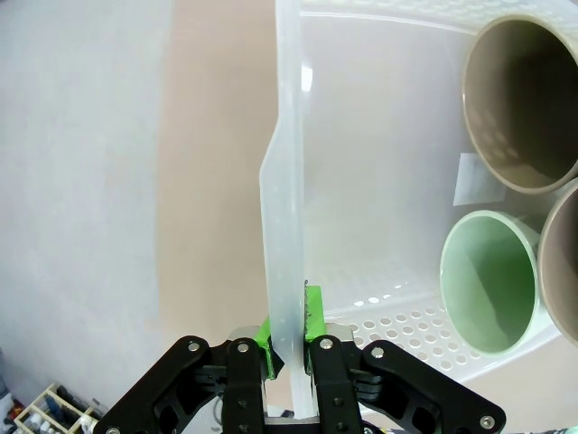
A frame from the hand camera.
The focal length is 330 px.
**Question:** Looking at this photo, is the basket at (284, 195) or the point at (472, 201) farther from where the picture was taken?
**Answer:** The point at (472, 201) is deeper.

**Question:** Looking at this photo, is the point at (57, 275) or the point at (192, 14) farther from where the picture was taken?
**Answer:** The point at (57, 275) is deeper.

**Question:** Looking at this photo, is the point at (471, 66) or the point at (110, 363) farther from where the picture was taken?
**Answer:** The point at (110, 363) is deeper.

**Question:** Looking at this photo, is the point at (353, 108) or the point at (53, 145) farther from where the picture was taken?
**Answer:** The point at (53, 145) is deeper.

